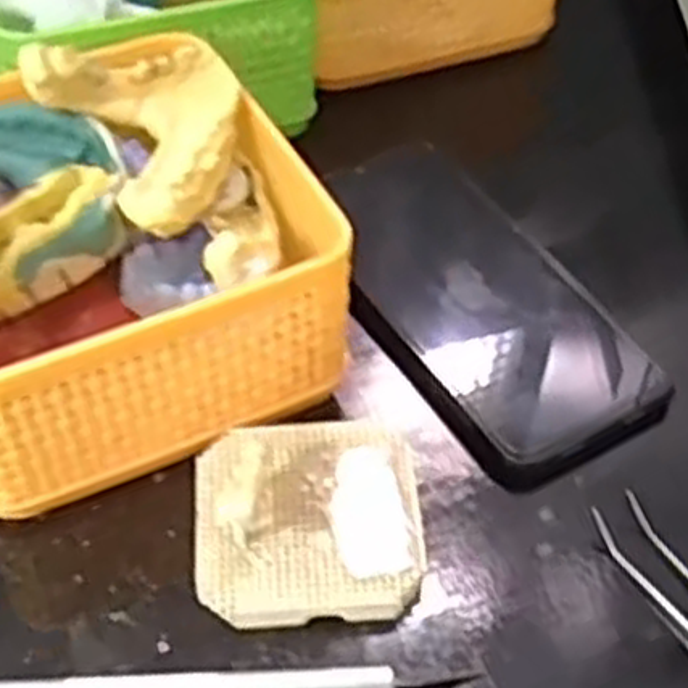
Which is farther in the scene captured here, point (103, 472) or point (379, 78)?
point (379, 78)

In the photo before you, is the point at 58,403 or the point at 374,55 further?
the point at 374,55

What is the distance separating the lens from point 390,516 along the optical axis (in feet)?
1.106

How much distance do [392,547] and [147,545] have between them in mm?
75

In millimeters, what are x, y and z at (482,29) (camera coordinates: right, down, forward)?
(64, -145, 543)

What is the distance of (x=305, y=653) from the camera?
32.1 centimetres

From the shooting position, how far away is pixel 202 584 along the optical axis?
0.328 metres

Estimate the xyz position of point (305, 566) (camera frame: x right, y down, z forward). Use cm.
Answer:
(-1.1, 6.4, 33.1)

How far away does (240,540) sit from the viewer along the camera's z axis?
333 millimetres

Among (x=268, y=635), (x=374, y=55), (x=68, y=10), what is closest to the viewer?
(x=268, y=635)

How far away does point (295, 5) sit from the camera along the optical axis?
17.67 inches

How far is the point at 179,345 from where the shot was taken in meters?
0.333

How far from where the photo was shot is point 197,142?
1.233 feet

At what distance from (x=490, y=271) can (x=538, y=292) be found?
2.0 cm

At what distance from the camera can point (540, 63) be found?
1.897ft

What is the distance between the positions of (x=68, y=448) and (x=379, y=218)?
0.170 meters

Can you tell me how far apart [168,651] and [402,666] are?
6.6 cm

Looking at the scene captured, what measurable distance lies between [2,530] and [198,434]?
0.215ft

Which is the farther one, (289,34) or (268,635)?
(289,34)

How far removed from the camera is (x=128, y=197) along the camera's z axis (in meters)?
0.358

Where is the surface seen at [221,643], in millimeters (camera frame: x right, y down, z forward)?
(-35, 85, 322)

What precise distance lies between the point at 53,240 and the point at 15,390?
58 mm

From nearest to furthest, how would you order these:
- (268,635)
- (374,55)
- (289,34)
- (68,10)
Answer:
1. (268,635)
2. (68,10)
3. (289,34)
4. (374,55)
